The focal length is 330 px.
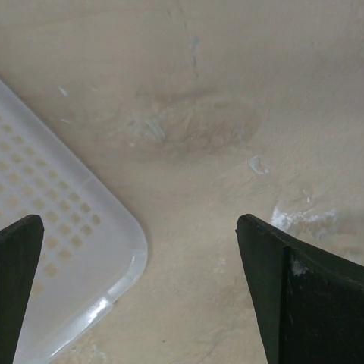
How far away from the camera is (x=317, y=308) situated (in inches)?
3.42

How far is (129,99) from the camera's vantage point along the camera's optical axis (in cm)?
21.2

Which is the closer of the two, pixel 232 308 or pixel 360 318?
pixel 360 318

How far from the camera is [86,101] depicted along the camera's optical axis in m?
0.21

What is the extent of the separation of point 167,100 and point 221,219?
88 mm

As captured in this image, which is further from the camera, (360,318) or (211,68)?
(211,68)

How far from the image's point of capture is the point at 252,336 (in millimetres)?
251

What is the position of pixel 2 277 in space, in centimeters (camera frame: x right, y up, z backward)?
(-5.9, -3.1, -10.0)

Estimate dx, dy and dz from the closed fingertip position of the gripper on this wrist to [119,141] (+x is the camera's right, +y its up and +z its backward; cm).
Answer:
(-2.3, 4.5, -7.1)

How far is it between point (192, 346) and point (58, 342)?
0.11 meters

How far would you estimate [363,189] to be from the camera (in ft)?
0.73

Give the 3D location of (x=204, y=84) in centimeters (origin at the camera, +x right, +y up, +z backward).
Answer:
(1.3, 6.1, -21.0)

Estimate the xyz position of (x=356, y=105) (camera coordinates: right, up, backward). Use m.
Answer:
(0.105, 0.046, -0.212)

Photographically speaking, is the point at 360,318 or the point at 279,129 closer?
the point at 360,318

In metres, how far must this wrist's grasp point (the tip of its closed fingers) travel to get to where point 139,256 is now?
0.10

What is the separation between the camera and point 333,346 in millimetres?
80

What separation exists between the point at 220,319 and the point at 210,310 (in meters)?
0.01

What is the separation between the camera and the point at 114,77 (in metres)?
0.21

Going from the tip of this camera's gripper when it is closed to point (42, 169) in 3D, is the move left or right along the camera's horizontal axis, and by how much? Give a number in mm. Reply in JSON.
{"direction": "left", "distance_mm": 80}

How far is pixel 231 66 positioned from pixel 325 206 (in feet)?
0.36

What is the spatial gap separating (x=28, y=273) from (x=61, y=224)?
0.11m

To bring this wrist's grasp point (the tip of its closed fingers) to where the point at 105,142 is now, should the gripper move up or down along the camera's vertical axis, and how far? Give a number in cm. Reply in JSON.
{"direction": "up", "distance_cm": 4.4}

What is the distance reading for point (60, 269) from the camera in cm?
24.2

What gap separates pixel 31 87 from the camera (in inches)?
8.32

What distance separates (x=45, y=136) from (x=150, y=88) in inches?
3.12
